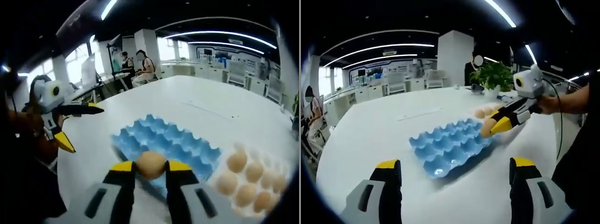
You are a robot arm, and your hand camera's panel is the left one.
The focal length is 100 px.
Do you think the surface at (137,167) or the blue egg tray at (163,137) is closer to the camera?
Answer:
the surface at (137,167)
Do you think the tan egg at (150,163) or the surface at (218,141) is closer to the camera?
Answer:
the tan egg at (150,163)
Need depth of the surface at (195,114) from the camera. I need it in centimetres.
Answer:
33.7cm
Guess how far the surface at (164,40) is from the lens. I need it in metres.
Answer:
4.509m
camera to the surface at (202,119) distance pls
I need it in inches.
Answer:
12.0in
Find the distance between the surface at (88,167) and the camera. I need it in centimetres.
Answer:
19.2cm
